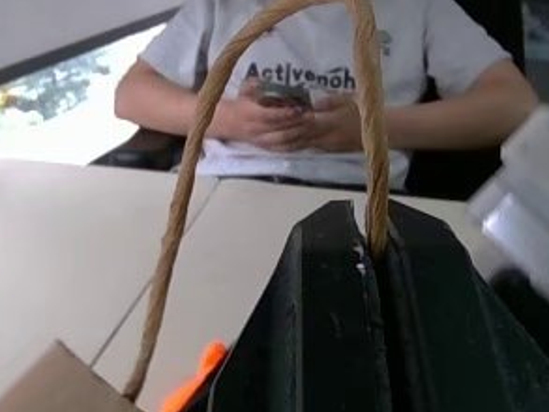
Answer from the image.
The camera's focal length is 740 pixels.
<question>For this image, is pixel column 476, row 57 less than 2000 mm away from the camera?
[a] No
[b] Yes</question>
<answer>[b]</answer>
<question>Which of pixel column 90, row 326 and pixel column 338, row 309 is at the greater distance from the camera?
[a] pixel column 338, row 309
[b] pixel column 90, row 326</question>
<answer>[b]</answer>
<question>how far away is pixel column 454, row 283 from the camera in this shot
[a] 49 mm
[b] 33 mm
[c] 73 mm</question>
<answer>[c]</answer>
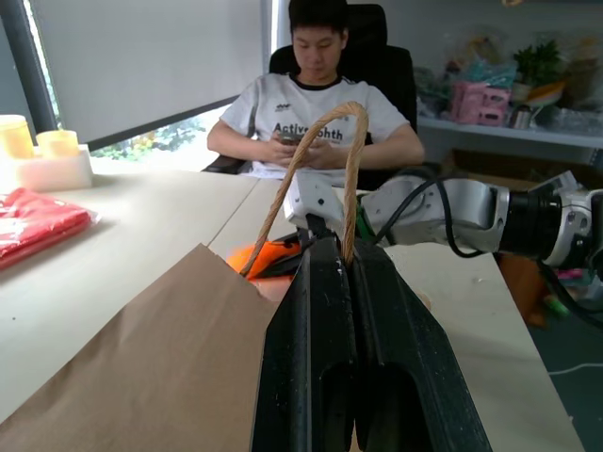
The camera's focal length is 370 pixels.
<question>For this image, is pixel column 451, row 202 less than 200 mm away from the camera?
[a] Yes
[b] No</question>
<answer>[b]</answer>
<question>Which of pixel column 67, row 276 and pixel column 72, row 70 is at the greater distance from the camera?
[a] pixel column 67, row 276
[b] pixel column 72, row 70</question>
<answer>[b]</answer>
<question>how far away is pixel column 442, row 243 from the camera in this shot
[a] 345 mm
[b] 704 mm
[c] 1433 mm</question>
<answer>[a]</answer>
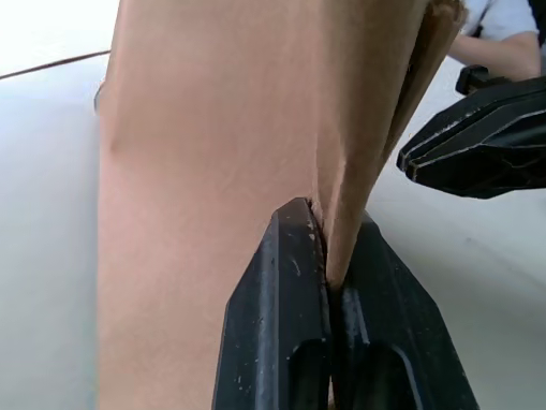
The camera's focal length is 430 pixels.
<question>For this image, is pixel column 524, row 288 less than 470 mm away from the camera?
[a] Yes
[b] No</question>
<answer>[a]</answer>
<question>Which of pixel column 470, row 87 and pixel column 304, row 269 is at the greater distance from the camera?
[a] pixel column 470, row 87
[b] pixel column 304, row 269</question>
<answer>[a]</answer>
<question>how far away is pixel column 61, row 287 from the camera in this shot
[a] 541 mm
[b] 290 mm
[c] 155 mm</question>
<answer>[c]</answer>
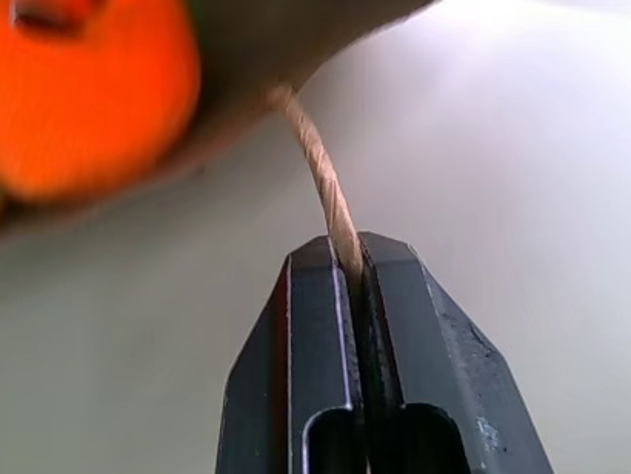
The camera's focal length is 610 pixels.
<question>For this image, is pixel column 334, row 336 less than 100 mm away from the camera?
[a] No
[b] Yes</question>
<answer>[b]</answer>
<question>how far away is pixel column 477, row 336 from the camera in this shot
[a] 72 mm
[b] 15 mm
[c] 33 mm
[d] 156 mm</question>
<answer>[a]</answer>
